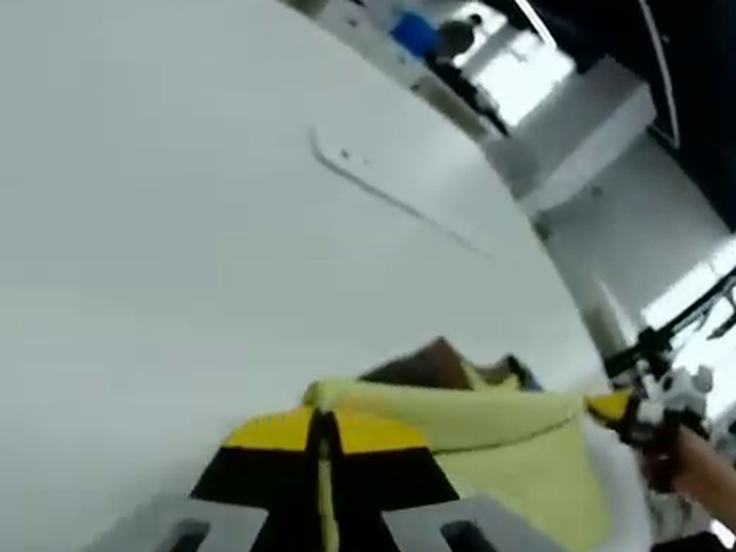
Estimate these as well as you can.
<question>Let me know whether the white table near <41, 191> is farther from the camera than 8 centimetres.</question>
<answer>yes</answer>
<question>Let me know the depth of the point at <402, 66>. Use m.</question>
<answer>Its depth is about 2.066 metres.</answer>
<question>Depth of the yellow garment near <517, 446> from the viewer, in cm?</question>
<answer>About 22.9 centimetres from the camera.</answer>
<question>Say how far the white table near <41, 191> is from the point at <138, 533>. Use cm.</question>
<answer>Just about 13.8 centimetres.</answer>
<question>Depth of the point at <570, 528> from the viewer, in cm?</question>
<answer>About 21.6 centimetres.</answer>
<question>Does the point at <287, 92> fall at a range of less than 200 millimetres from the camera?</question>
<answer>no</answer>
